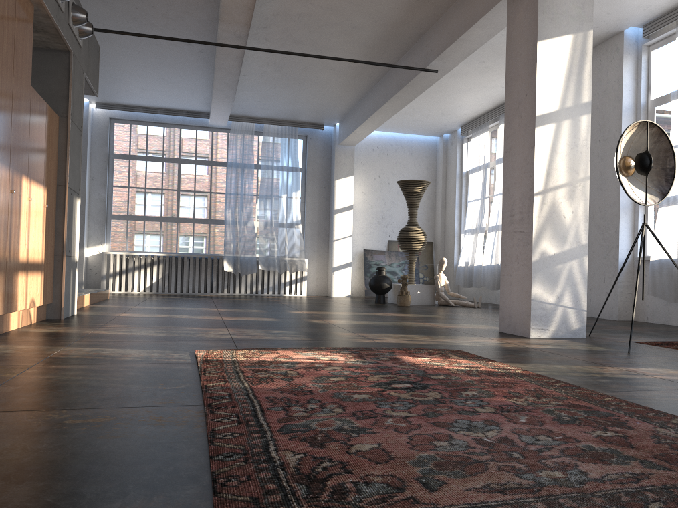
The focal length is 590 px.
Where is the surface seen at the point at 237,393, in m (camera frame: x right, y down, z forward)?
(-0.43, 0.59, 2.53)

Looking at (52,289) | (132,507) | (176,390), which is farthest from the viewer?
(52,289)

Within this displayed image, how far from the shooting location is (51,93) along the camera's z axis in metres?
6.12

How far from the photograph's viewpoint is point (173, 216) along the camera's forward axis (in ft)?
43.2

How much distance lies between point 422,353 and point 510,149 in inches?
108

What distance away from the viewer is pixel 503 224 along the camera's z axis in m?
5.82

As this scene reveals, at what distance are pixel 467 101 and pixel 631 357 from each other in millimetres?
8409

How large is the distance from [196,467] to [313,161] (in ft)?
41.6

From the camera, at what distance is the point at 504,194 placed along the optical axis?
5.83 m

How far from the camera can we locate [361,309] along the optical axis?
350 inches

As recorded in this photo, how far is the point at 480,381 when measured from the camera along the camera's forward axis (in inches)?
116

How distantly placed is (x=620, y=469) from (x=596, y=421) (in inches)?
22.9

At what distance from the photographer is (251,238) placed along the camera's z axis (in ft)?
43.0

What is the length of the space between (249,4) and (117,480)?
243 inches

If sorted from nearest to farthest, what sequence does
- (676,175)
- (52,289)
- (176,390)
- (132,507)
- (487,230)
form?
1. (132,507)
2. (176,390)
3. (52,289)
4. (676,175)
5. (487,230)

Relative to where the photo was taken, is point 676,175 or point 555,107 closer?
point 555,107

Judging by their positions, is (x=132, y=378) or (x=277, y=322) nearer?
(x=132, y=378)

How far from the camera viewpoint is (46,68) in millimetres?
6120

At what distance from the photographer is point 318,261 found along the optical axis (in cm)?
1392

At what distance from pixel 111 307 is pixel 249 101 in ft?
18.9

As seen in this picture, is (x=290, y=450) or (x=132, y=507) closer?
(x=132, y=507)

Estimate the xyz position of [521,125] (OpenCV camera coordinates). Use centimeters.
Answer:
(173, -122, 557)

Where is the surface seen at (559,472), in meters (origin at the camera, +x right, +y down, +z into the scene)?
(0.60, 0.59, 1.58)
